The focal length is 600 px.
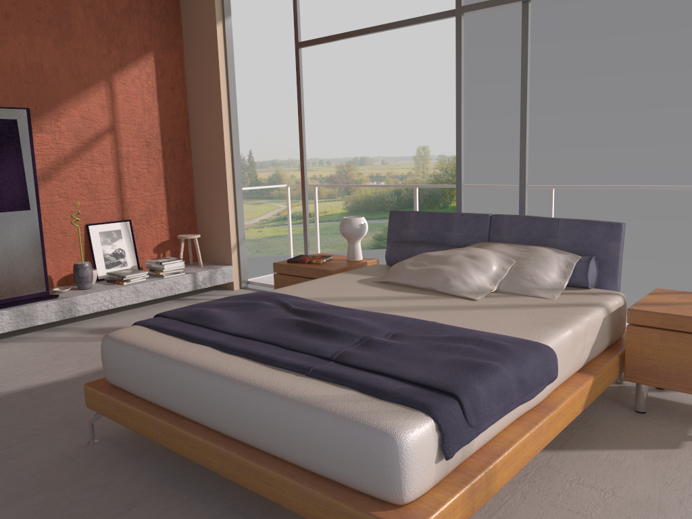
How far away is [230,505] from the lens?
242cm

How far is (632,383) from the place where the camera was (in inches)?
139

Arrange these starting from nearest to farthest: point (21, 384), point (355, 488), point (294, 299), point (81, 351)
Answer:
1. point (355, 488)
2. point (294, 299)
3. point (21, 384)
4. point (81, 351)

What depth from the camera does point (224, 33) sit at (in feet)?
19.9

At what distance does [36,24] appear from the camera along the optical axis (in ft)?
17.2

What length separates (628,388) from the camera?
3448 millimetres

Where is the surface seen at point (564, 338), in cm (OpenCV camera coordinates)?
(98, 35, 268)

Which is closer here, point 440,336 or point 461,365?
point 461,365

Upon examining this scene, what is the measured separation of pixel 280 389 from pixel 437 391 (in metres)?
0.55

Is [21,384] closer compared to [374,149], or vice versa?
[21,384]

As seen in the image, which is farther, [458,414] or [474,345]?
[474,345]

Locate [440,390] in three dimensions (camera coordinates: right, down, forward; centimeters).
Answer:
(32, 45, 203)

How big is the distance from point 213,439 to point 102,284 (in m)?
3.75

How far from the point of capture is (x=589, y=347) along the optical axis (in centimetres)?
292

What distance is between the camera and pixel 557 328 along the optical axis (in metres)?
2.73

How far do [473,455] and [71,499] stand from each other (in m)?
1.67

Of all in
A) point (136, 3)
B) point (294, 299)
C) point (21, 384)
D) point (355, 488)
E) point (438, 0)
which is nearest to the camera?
point (355, 488)

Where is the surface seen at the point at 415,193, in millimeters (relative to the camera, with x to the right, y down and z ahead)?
(675, -636, 5781)

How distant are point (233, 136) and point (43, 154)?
179 cm

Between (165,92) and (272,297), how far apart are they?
3.79m

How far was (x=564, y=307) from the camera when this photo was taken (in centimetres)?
308

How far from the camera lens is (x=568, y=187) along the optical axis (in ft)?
15.8

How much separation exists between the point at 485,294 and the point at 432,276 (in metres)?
0.34
